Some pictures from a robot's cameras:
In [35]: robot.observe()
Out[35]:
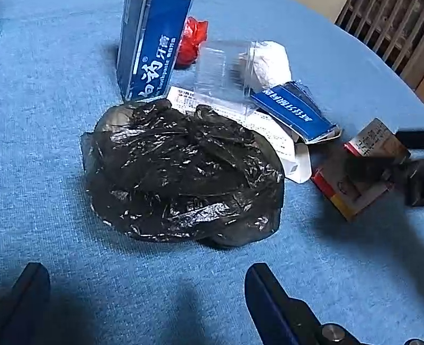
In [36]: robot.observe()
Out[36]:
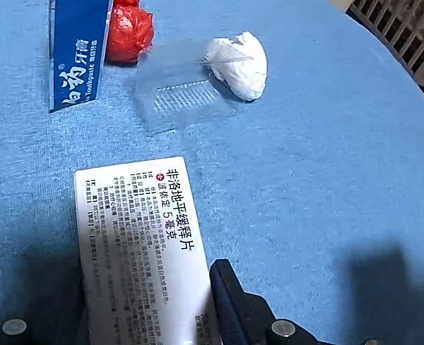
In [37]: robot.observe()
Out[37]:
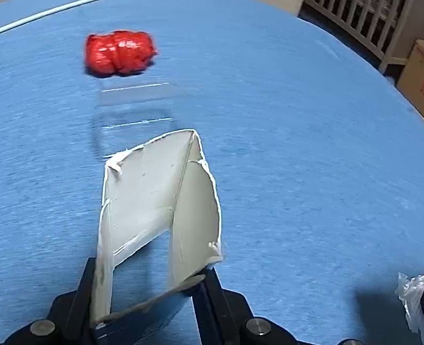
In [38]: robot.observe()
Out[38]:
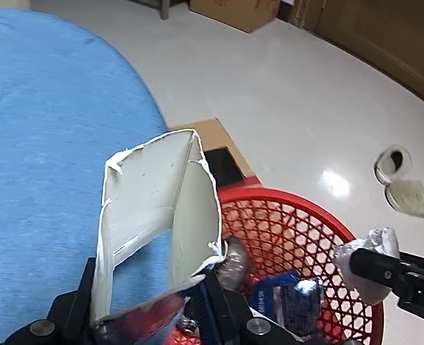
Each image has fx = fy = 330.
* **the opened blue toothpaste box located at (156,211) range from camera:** 14 centimetres
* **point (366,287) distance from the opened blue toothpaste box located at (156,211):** 17 centimetres
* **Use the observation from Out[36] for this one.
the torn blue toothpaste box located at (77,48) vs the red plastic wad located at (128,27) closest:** The torn blue toothpaste box
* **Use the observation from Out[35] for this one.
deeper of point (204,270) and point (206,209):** Point (204,270)
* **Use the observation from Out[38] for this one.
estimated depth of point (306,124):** 136 centimetres
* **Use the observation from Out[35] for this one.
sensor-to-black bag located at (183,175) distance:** 15 centimetres
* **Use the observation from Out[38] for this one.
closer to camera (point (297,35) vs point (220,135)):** Point (220,135)
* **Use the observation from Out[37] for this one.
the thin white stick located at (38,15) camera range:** 44 centimetres
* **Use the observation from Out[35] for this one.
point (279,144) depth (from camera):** 24 centimetres
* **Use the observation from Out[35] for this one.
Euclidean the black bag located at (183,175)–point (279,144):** 12 centimetres
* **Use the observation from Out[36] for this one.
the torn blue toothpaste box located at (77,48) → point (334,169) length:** 22 centimetres
